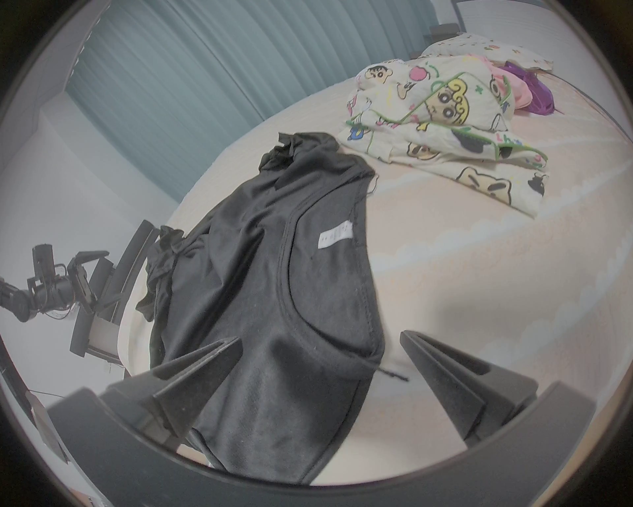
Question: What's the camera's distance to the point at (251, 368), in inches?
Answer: Roughly 4.1 inches

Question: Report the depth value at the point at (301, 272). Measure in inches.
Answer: Roughly 5.4 inches

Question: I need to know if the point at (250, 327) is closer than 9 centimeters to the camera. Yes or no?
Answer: No

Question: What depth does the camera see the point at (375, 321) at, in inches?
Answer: Roughly 3.7 inches

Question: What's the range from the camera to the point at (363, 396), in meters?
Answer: Roughly 0.076 meters

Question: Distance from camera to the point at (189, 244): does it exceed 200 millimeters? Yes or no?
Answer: Yes

